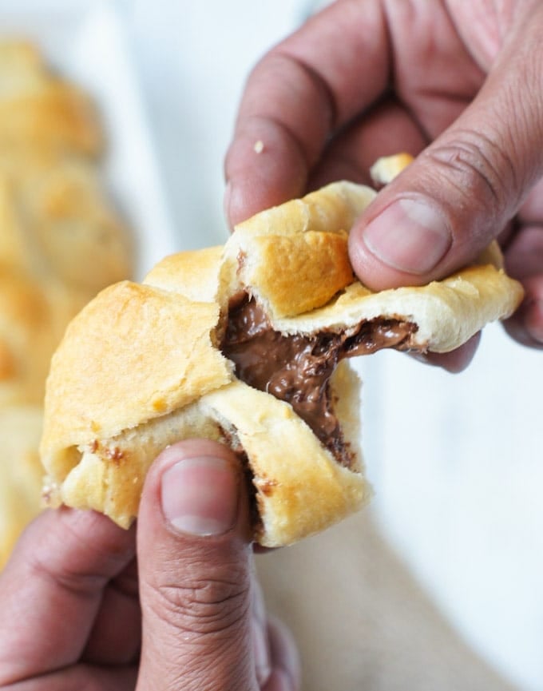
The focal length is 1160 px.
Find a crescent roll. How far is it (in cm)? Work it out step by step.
Position in the image: (248, 366)
Opposite edges: (41, 450), (500, 262)
Apparent span = √((500 − 41)² + (450 − 262)²) = 496 px
Actual span ≈ 10.3 cm
Distance = focal length × actual span ÷ apparent span = 1160 × 10.3 ÷ 496 = 24.1 cm
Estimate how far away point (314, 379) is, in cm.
24.2
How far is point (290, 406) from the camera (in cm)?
23.6
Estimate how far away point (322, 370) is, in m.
0.242
